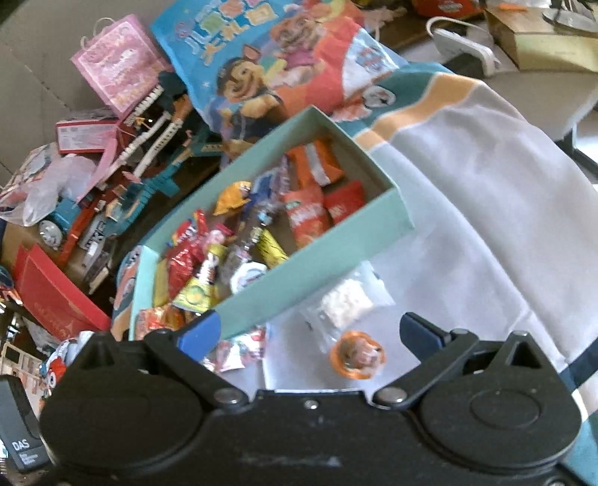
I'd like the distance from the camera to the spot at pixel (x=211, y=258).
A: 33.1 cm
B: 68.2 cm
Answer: A
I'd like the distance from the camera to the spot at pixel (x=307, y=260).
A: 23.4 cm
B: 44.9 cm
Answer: A
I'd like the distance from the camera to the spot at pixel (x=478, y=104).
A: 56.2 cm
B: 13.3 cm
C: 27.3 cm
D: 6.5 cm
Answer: C
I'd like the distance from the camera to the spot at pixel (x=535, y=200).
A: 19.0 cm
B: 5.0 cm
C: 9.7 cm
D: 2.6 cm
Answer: A
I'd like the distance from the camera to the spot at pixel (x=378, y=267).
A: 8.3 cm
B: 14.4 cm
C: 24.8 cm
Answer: C
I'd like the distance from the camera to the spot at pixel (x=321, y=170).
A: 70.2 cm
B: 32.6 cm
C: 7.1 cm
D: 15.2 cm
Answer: B
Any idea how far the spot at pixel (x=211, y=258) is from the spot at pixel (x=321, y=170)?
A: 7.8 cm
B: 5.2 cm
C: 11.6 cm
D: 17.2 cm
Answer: D
